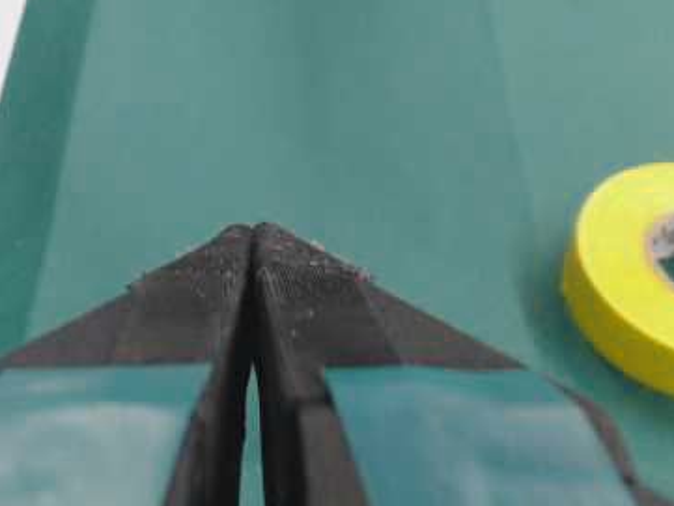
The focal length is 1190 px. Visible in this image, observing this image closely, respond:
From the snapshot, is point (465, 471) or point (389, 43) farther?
point (389, 43)

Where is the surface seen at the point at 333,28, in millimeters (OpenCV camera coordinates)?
(-1, -69, 367)

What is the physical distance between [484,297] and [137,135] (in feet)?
0.341

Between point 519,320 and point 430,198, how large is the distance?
0.145 ft

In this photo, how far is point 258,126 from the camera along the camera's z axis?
332mm

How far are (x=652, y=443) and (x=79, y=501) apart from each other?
21.9 cm

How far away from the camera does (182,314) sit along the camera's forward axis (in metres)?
0.108

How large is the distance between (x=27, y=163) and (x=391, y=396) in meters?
0.243

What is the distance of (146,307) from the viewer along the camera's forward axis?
0.358 feet

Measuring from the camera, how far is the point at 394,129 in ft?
1.106

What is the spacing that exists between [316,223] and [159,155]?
1.88 inches

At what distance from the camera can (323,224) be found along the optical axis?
1.011 feet

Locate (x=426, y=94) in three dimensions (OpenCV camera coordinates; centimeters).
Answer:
(2.6, -4.6, 35.0)

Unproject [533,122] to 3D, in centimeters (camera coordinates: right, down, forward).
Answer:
(5.6, -3.7, 34.6)

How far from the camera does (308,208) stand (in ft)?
1.022

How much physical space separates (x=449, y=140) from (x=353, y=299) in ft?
0.752

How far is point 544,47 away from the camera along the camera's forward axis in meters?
0.369

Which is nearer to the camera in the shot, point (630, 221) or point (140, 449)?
point (140, 449)

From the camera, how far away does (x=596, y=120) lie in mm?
349

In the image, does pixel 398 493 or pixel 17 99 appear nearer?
pixel 398 493

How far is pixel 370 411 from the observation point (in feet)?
0.278
